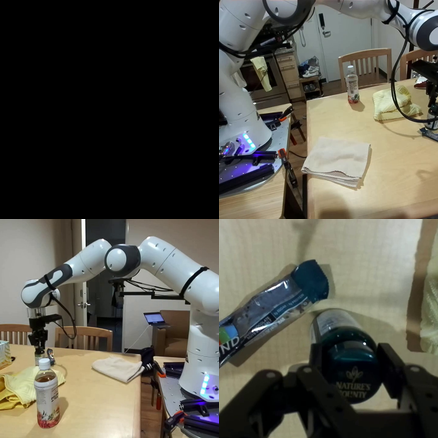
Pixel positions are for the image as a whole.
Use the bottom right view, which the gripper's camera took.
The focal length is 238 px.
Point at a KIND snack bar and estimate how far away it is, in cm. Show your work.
Position in the image: (254, 319)
Edge pixels: (242, 306), (263, 337)
Apparent size = sqrt((263 - 242)^2 + (337 - 306)^2) = 37 px
Real size: about 3.6 cm
Distance from the camera = focal length * real size / apparent size = 238 * 3.6 / 37 = 23.2 cm
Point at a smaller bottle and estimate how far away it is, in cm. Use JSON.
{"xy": [353, 372], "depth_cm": 15.0}
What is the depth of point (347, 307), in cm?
24.9
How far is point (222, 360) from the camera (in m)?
0.221
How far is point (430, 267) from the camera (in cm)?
23.1
